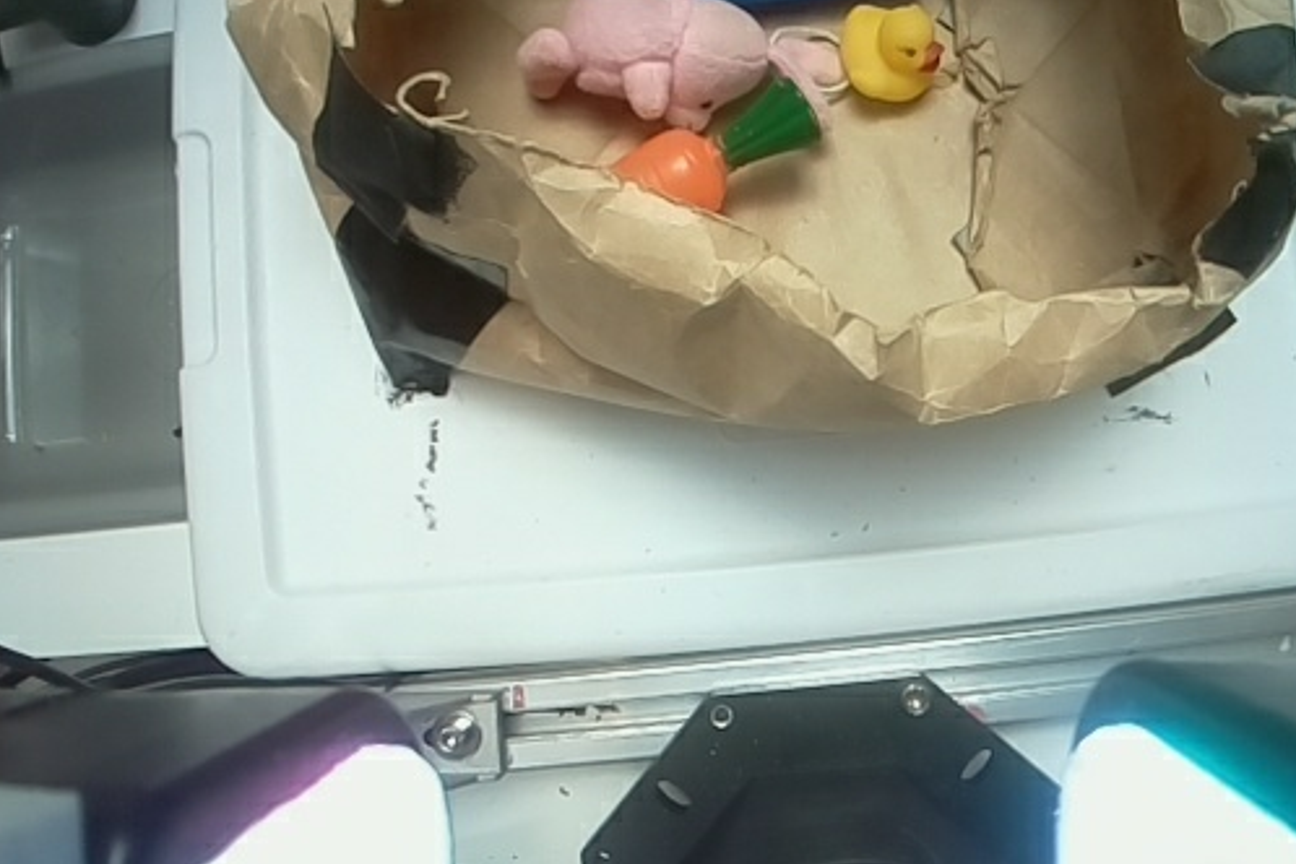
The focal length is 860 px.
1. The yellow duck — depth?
About 10.6 in.
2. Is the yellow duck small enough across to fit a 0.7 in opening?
No.
